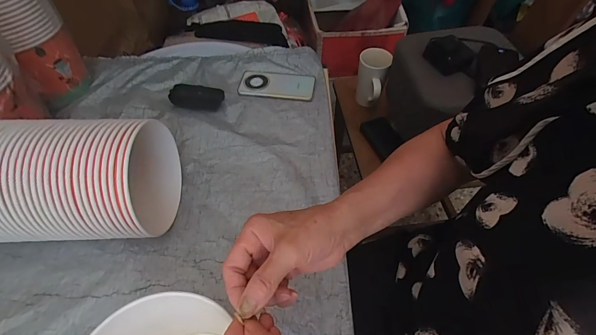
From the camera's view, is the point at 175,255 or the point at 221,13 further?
the point at 221,13

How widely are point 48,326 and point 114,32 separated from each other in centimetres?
98.8

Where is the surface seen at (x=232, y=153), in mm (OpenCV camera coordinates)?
(-120, -25, 554)

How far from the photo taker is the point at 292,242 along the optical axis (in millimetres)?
257

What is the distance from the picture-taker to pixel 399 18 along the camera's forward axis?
1460mm

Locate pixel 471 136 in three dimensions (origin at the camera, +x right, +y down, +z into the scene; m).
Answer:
(0.183, -0.033, 0.320)

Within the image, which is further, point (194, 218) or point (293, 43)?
point (293, 43)

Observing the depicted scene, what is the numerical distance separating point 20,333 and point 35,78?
1.425 feet

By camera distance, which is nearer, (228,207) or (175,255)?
(175,255)

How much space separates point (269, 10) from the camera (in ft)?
3.495

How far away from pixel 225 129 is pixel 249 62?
204mm

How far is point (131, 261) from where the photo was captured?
0.441 meters

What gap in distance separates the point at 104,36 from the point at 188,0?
0.346 m

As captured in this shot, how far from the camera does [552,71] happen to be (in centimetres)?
25.6

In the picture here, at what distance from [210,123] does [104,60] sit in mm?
351

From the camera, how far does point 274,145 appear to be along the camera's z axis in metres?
0.562

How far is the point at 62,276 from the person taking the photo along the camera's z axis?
16.80 inches

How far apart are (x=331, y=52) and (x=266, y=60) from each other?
0.626 meters

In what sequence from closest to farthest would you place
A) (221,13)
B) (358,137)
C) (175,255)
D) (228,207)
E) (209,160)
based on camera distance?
(175,255) < (228,207) < (209,160) < (358,137) < (221,13)

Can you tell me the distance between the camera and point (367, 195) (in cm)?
31.5

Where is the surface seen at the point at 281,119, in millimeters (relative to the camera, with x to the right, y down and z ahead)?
(-32, -94, 602)

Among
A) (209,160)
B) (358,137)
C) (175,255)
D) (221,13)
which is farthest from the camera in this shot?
(221,13)

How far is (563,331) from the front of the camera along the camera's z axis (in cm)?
18.1
